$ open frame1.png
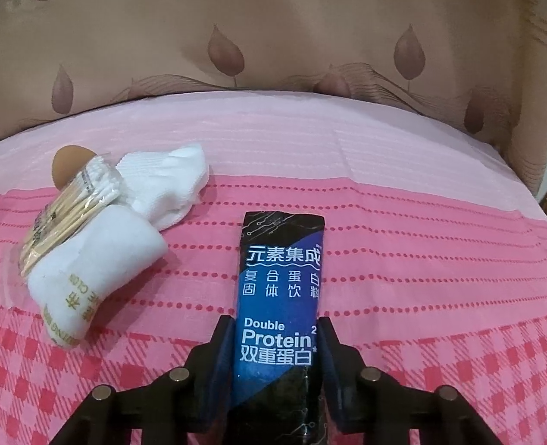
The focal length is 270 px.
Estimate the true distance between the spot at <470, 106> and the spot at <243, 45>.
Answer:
37.6 cm.
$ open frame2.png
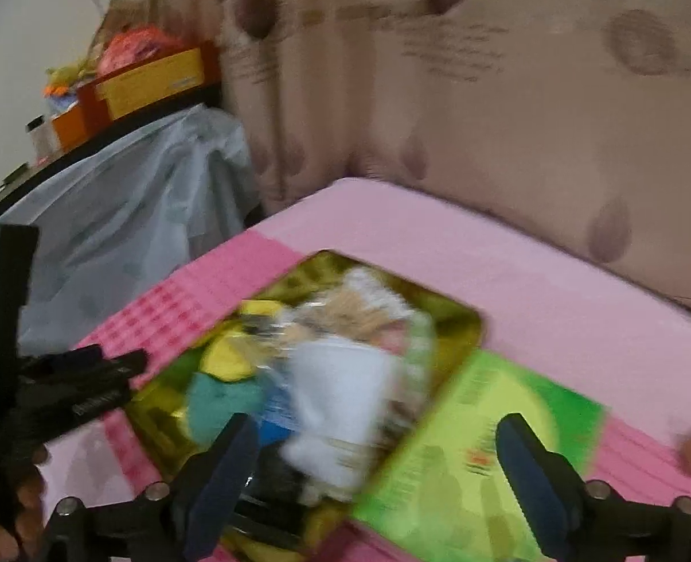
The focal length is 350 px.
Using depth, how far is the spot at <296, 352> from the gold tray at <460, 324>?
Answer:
14.0 cm.
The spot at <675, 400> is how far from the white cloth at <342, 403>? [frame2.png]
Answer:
30.4 cm.
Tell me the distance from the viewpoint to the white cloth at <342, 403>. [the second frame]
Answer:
16.5 cm.
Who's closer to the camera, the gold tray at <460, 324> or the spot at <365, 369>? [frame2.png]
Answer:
The spot at <365, 369>.
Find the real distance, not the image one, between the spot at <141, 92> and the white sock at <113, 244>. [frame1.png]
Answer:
32.5 cm.
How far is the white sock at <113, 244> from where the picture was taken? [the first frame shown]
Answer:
11.7 cm.
